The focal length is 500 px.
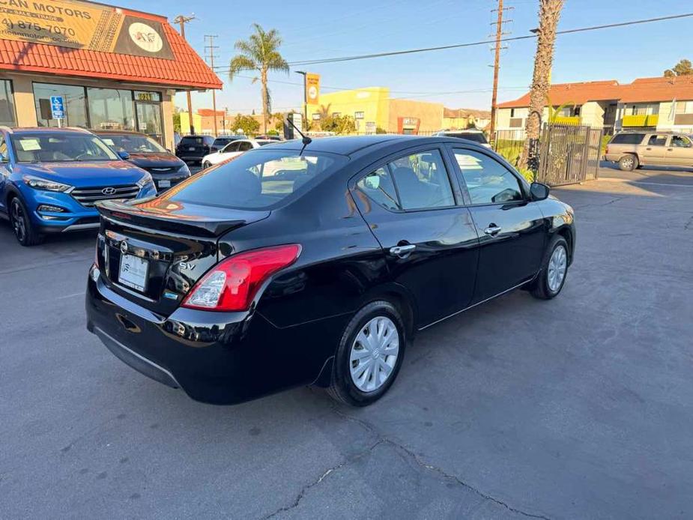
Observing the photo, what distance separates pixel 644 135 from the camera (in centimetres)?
2333

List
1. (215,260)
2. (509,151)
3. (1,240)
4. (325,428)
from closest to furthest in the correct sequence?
(215,260)
(325,428)
(1,240)
(509,151)

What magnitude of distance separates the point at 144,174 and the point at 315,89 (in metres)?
37.1

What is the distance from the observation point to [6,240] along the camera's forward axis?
7867mm

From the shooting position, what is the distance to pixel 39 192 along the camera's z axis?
6.88 metres

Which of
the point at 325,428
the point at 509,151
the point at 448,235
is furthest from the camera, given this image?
the point at 509,151

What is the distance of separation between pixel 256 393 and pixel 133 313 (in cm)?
82

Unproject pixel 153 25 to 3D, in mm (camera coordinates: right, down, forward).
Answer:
(-6769, -8257, 17703)

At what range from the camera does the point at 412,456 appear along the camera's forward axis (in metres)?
2.73

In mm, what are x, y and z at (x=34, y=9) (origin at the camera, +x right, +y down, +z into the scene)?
(-9322, -7496, 15062)

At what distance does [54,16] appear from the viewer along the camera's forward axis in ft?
50.6

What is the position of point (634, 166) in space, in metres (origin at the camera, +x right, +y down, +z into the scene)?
(13.51, -4.38, 23.64)

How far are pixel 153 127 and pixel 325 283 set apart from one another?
17.9m

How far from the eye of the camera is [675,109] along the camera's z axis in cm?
4406

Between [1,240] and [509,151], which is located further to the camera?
[509,151]

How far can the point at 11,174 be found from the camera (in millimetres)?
7324

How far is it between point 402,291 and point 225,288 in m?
1.23

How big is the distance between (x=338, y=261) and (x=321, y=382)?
71cm

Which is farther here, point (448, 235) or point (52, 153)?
point (52, 153)

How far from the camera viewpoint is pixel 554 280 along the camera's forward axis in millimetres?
5219

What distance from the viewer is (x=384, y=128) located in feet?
178

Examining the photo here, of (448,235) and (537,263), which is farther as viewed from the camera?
(537,263)

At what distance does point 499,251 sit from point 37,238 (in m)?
6.54
